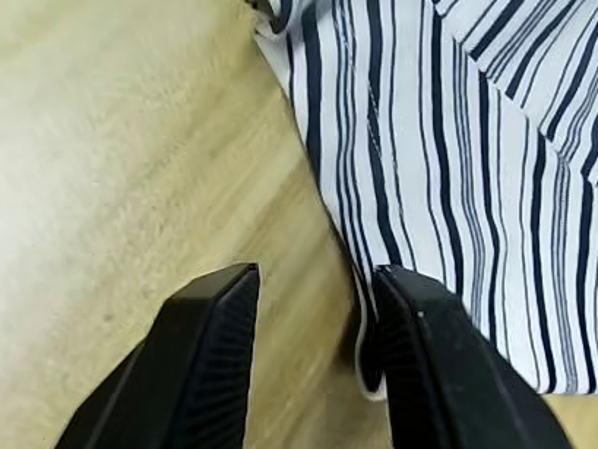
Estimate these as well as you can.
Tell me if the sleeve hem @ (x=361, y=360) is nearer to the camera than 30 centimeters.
yes
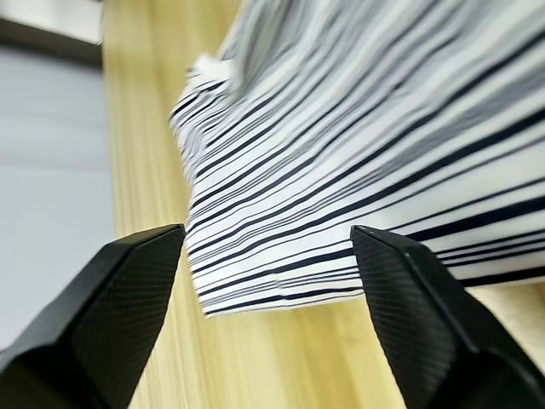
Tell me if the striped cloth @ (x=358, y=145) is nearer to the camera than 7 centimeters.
no
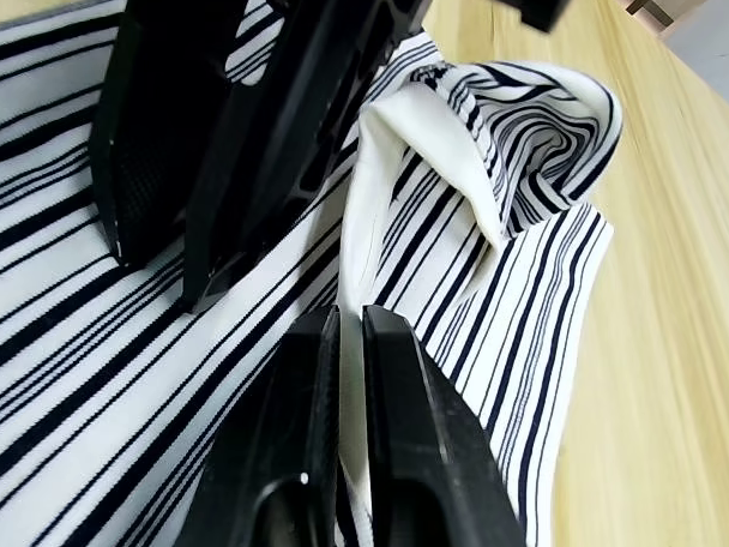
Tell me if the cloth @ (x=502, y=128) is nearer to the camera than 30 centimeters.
yes
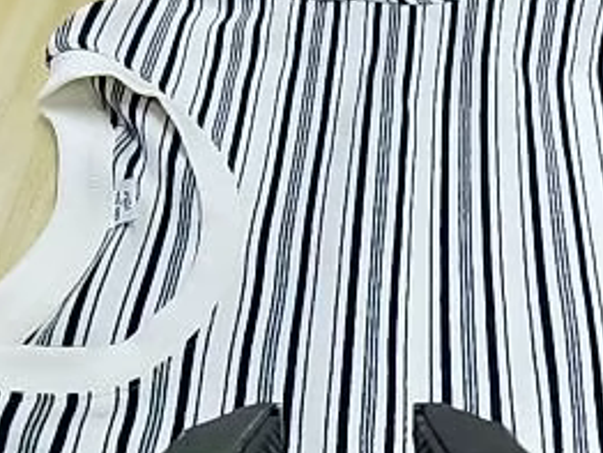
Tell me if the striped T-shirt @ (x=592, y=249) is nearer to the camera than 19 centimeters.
no
